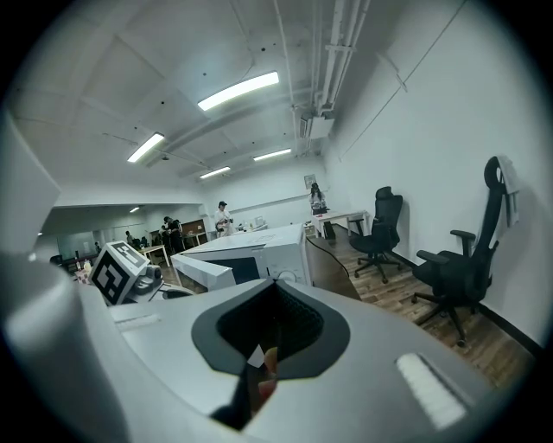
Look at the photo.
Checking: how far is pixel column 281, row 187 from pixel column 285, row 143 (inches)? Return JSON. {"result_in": 68.5}
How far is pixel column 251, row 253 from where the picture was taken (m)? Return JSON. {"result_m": 0.331}
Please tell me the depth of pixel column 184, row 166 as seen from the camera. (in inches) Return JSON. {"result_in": 163.9}
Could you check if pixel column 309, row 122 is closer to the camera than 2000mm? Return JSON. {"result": false}
